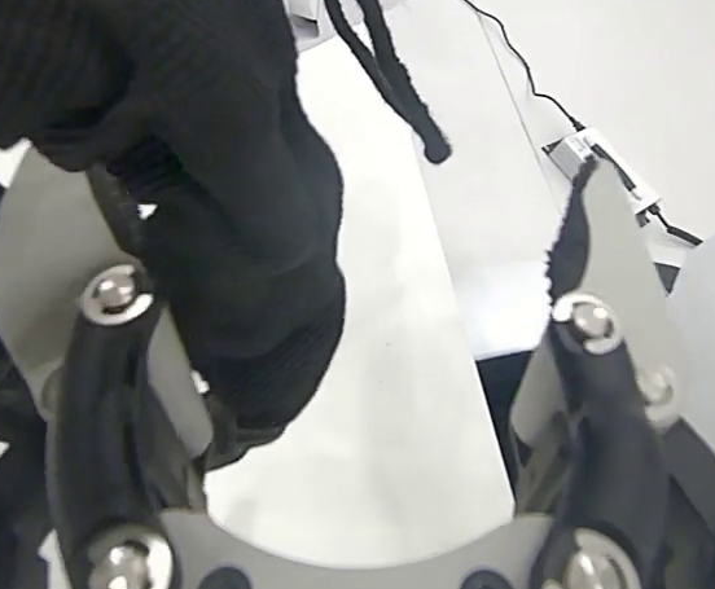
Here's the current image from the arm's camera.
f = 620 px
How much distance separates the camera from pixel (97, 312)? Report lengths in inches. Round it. 3 inches.
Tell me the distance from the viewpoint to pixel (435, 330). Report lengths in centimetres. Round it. 45 centimetres.
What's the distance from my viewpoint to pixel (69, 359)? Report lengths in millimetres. 82 millimetres.
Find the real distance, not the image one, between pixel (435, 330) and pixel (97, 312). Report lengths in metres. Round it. 0.37 metres.
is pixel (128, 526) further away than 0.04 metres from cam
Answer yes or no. Yes.
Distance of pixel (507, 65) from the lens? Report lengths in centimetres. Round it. 165 centimetres.
